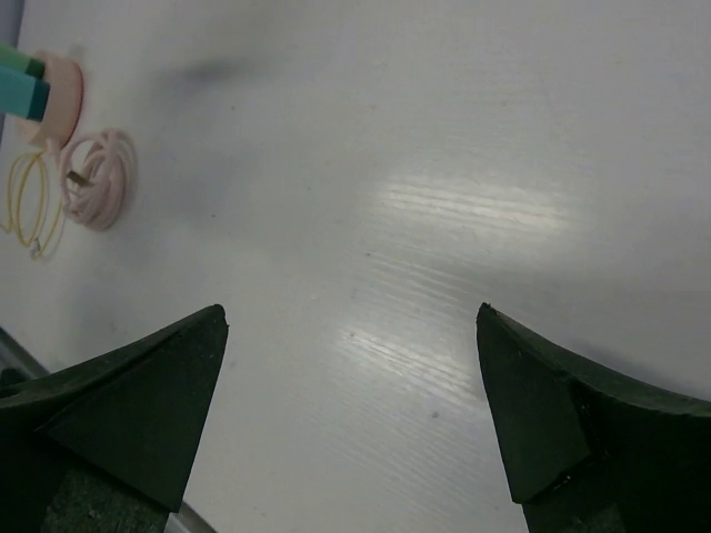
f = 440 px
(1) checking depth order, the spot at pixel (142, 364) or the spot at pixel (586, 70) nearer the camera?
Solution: the spot at pixel (142, 364)
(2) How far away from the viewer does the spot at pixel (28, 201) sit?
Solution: ~52.5 cm
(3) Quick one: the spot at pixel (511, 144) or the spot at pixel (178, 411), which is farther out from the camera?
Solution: the spot at pixel (511, 144)
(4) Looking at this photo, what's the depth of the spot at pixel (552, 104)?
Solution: ~18.6 cm
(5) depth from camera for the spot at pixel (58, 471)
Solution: ~6.9 cm
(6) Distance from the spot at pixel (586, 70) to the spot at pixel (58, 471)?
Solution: ~21.2 cm
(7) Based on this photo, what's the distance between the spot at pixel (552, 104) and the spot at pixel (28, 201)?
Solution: ~59.5 cm
